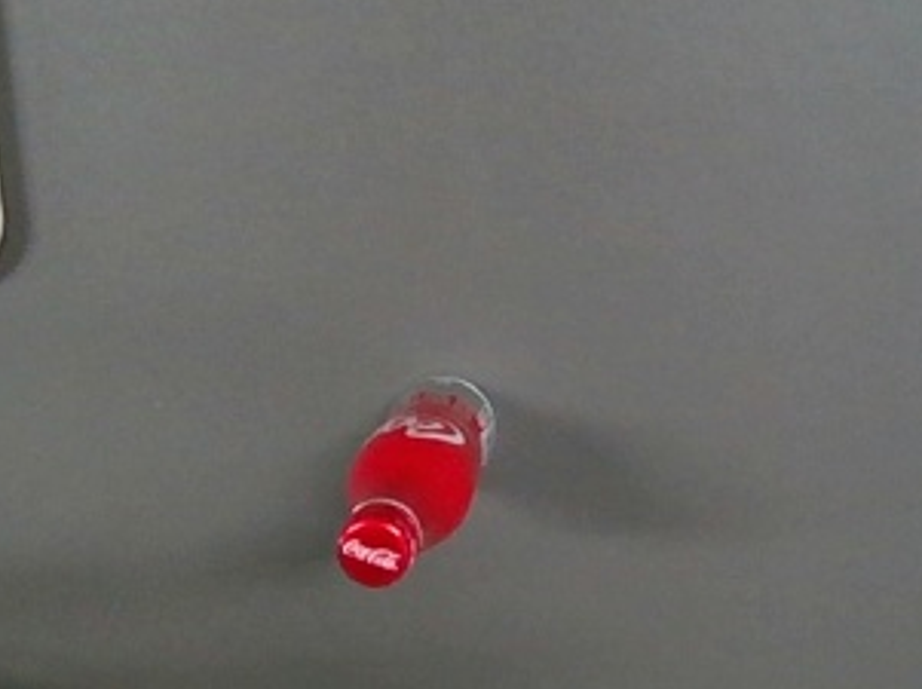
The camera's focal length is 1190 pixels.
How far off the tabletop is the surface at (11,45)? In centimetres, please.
0.0 cm.
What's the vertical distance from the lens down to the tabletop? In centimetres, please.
59.3 cm.
